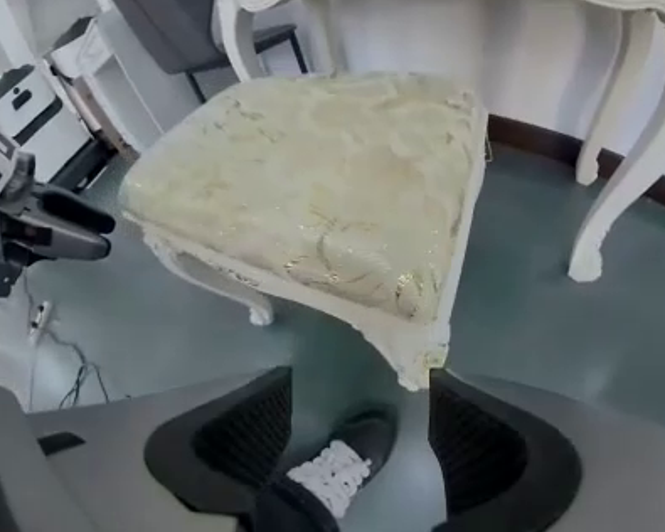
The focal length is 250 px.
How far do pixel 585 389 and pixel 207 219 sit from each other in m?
0.65

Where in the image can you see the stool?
(319, 191)

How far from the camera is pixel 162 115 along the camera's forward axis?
85.6 cm

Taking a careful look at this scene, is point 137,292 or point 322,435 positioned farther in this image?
point 137,292

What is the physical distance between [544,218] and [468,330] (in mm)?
391

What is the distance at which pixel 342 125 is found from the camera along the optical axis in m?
0.19

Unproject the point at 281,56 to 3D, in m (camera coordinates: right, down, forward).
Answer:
(-0.241, -0.862, 0.861)

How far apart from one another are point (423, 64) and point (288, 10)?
548mm

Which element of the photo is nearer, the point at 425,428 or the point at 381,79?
the point at 381,79

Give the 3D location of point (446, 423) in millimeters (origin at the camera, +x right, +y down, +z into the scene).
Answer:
(39, 58, 78)

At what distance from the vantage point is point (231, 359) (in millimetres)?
570

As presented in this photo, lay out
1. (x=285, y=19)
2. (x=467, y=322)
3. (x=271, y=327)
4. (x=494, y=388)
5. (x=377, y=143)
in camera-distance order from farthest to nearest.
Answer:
(x=285, y=19) → (x=271, y=327) → (x=467, y=322) → (x=377, y=143) → (x=494, y=388)

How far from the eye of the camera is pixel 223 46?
56.5cm

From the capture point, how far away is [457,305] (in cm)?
50.2

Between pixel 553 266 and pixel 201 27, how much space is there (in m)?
1.12

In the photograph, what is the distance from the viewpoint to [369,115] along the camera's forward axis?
0.617 ft

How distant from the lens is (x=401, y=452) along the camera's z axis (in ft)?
1.30

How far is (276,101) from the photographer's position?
23.2 cm
